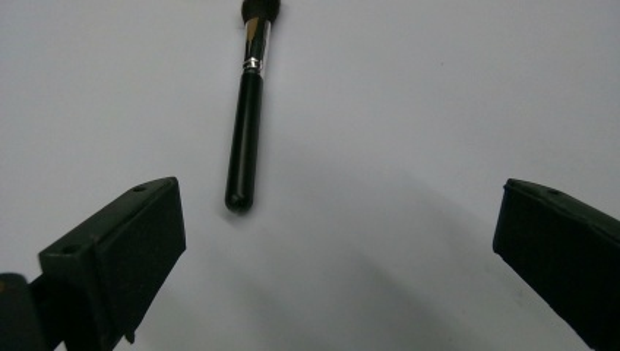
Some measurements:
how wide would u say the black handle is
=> 1.0 cm
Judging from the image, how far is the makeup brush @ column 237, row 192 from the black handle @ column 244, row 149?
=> 2.1 cm
